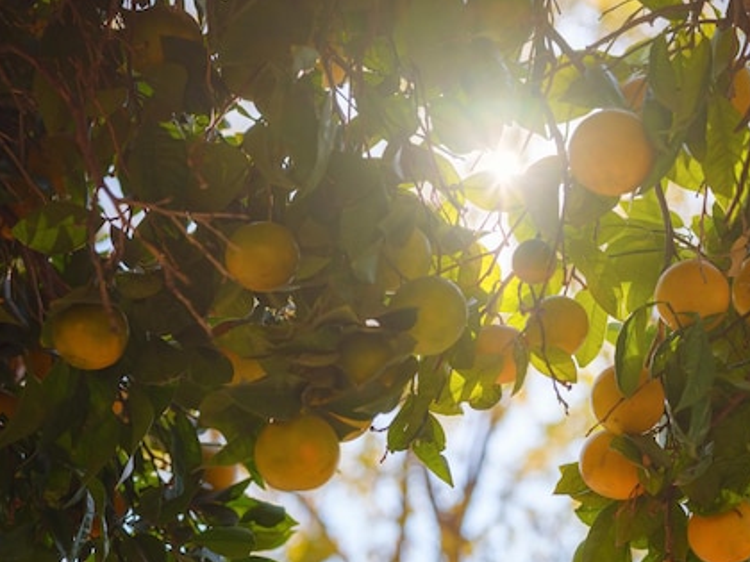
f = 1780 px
From the camera, how far is the ripe orange near x=611, y=152 (m)? Number only.
1.49
From the camera, how far is the spot at pixel x=363, y=200 (m)? Number only.
1.42
Compare the depth of the spot at pixel x=79, y=43 and the spot at pixel x=352, y=293. Which is farther?
spot at pixel x=79, y=43
Please determine how far apart the ripe orange near x=611, y=152 and the spot at pixel x=363, y=200 are. (in m) Number only.
0.22
how far is it the spot at pixel x=79, y=43 to the spot at pixel x=352, y=293
(in m) Number only.
0.43
Has the spot at pixel x=615, y=395 got more than 1.2 m of space between it and the camera? Answer yes or no.
Yes.
